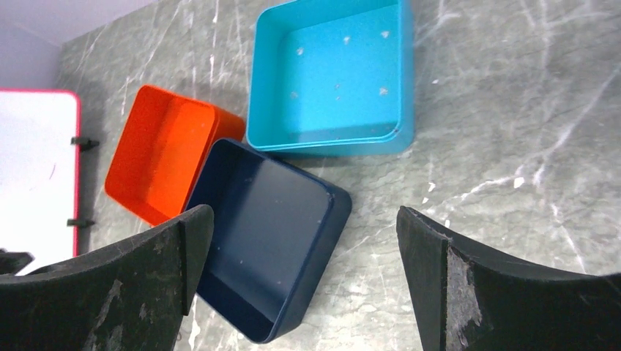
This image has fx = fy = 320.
- the orange tray at pixel [175, 124] L/R: Left.
- the dark blue tray at pixel [281, 210] offset from gripper (L/R): 3.9 centimetres to the left.
- tool tip to the orange tray at pixel [175, 124] along axis: 31.7 centimetres.
